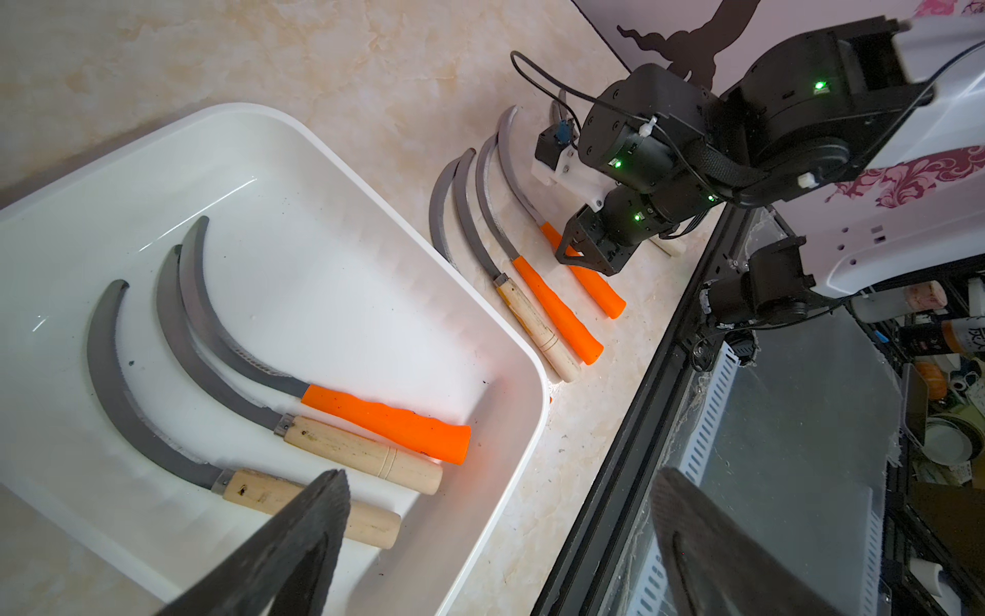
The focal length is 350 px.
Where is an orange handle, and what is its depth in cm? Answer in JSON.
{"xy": [426, 435], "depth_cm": 30.2}
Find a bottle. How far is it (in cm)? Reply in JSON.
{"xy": [894, 306], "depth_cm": 66.4}
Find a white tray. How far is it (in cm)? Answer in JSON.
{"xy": [340, 298], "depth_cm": 31.9}
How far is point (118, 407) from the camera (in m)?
0.237
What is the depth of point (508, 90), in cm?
47.9
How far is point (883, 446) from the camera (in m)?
0.629
